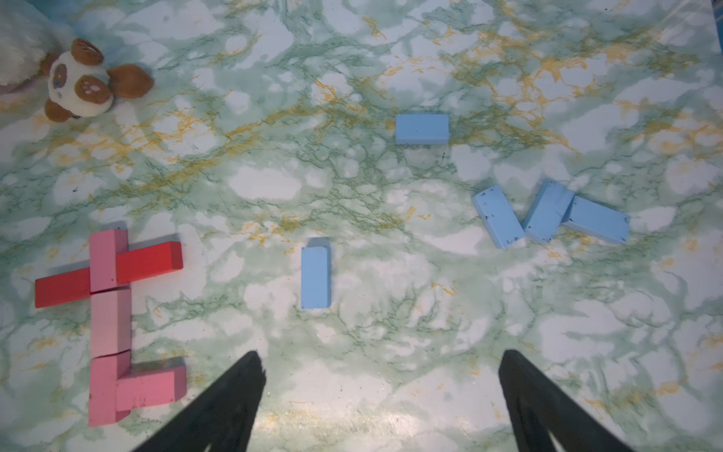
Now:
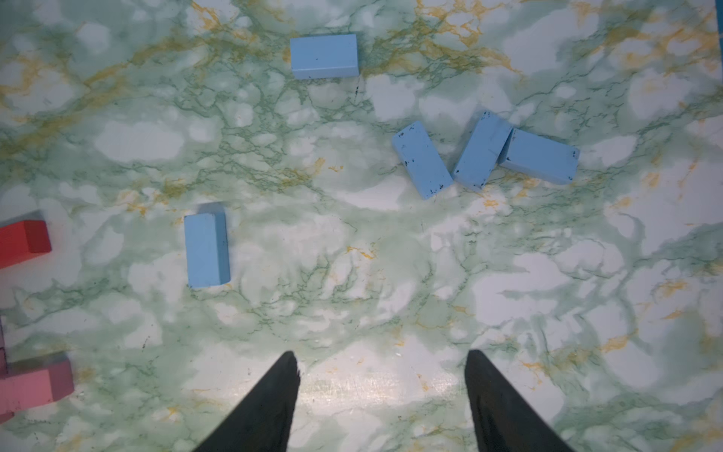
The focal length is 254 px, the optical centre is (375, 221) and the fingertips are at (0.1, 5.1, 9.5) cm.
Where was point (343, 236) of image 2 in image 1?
[428, 274]
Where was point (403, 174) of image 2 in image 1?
[480, 225]
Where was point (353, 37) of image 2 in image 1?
[446, 116]
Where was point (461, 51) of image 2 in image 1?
[528, 131]
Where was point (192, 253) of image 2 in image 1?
[306, 279]
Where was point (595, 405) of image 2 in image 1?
[653, 446]
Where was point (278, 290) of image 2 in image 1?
[371, 317]
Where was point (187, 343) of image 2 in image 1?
[289, 358]
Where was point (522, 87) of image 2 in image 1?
[578, 162]
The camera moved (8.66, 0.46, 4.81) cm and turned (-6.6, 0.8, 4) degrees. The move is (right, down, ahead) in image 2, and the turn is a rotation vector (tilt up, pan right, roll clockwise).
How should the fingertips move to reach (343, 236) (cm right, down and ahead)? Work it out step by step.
Match in image 1: (428, 274)
Lens distortion: small
Without the rotation = (428, 274) rotated by (6.6, -0.8, -4) degrees = (426, 240)
Disparity in x = 426 - 343 = 83 px
Pixels from centre = 426 - 375 = 51 px
Depth = (focal length * move right - pixels from centre * move ahead) / disparity = (254 * 8.66 - 51 * 4.81) / 83 = (2199.64 - 245.31) / 83 = 1954.33 / 83 = 23.5 cm
Right of the camera = (x - centre x) * depth / focal length = (343 - 375) * 23.5 / 254 = -3.0 cm
Down from the camera = (y - centre y) * depth / focal length = (236 - 221) * 23.5 / 254 = 1.4 cm
From the fingertips = (right, down, depth) - fingertips = (-3.0, 1.4, 23.5) - (0.1, 5.1, 9.5) = (-3.1, -3.7, 14.0) cm
Would the fingertips close on that exact spot? no
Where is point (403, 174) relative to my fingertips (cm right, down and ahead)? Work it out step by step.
Match in image 1: (480, 225)
Lens distortion: small
Without the rotation = (480, 225) rotated by (6.6, -0.8, -4) degrees = (476, 188)
Disparity in x = 476 - 403 = 73 px
Pixels from centre = 476 - 375 = 101 px
Depth = (focal length * move right - pixels from centre * move ahead) / disparity = (254 * 8.66 - 101 * 4.81) / 73 = (2199.64 - 485.81) / 73 = 1713.83 / 73 = 23.5 cm
Right of the camera ≈ 2.6 cm
Down from the camera ≈ -4.0 cm
From the fingertips = (right, down, depth) - fingertips = (2.6, -4.0, 23.5) - (0.1, 5.1, 9.5) = (2.5, -9.1, 14.0) cm
Would the fingertips close on that exact spot? no
